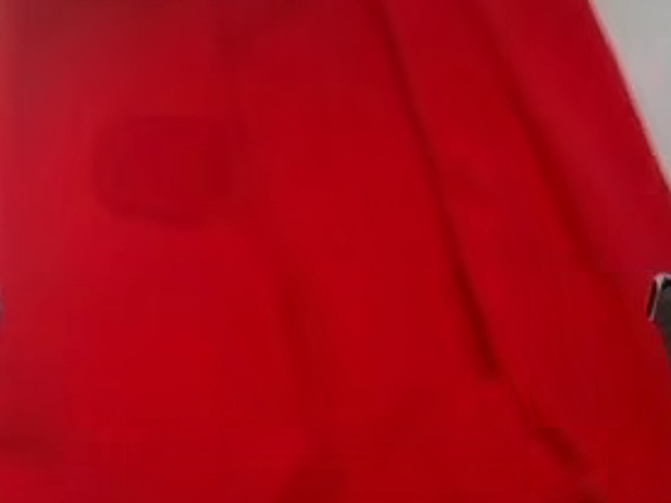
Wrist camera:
The picture puts the surface at (x=81, y=1) at a depth of 30 cm.
From the viewpoint of this photo, the surface at (x=266, y=137) is 27 cm away.
The distance from the surface at (x=652, y=100) to the surface at (x=266, y=137) is 12 cm.
The surface at (x=489, y=154) and the surface at (x=149, y=168) are 9 cm apart.
The estimated distance from the surface at (x=621, y=171) to the surface at (x=81, y=1) is 17 cm.
